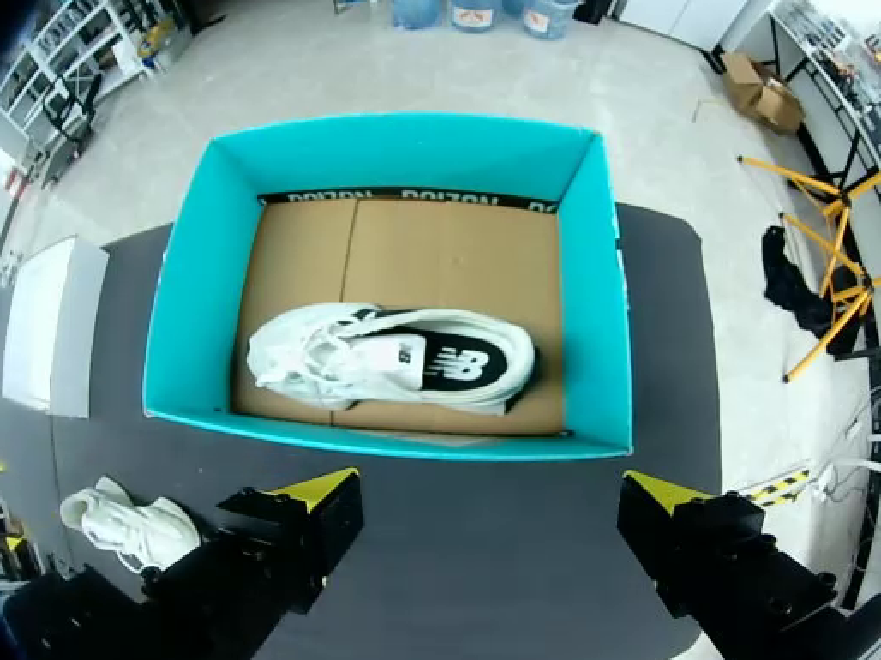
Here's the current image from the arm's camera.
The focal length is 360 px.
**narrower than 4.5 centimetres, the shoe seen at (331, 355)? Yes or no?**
no

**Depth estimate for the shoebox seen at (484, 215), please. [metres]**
It's roughly 0.418 metres from the lens.

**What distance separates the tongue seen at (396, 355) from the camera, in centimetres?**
It's about 29.6 centimetres away.

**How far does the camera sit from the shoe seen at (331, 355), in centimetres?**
It's about 29.7 centimetres away.

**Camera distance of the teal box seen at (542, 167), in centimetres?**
The depth is 34.5 centimetres.

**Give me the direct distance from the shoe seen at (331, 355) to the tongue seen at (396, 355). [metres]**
Somewhere around 0.061 metres.

